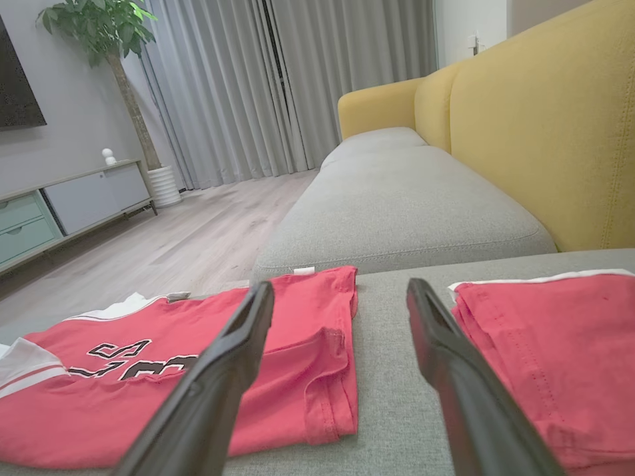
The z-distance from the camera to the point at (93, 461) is 21 centimeters.
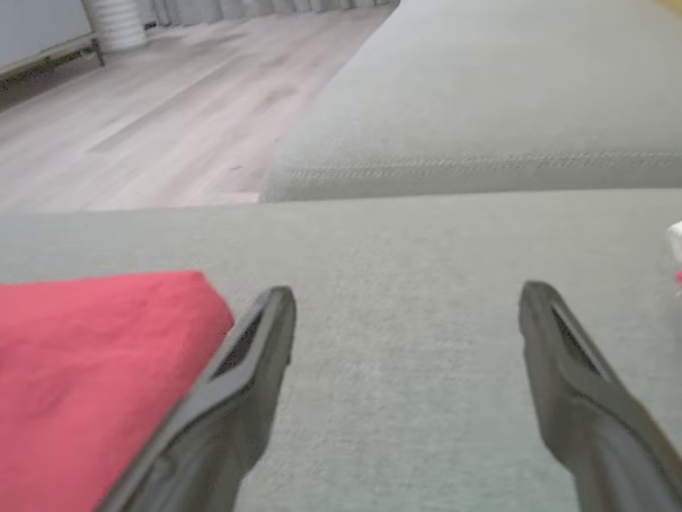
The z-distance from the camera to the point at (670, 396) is 19 centimeters.
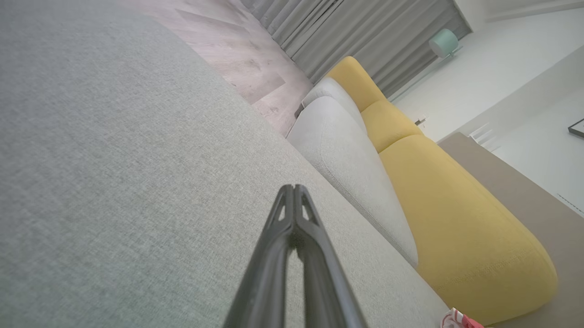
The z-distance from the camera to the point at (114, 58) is 21 centimeters.
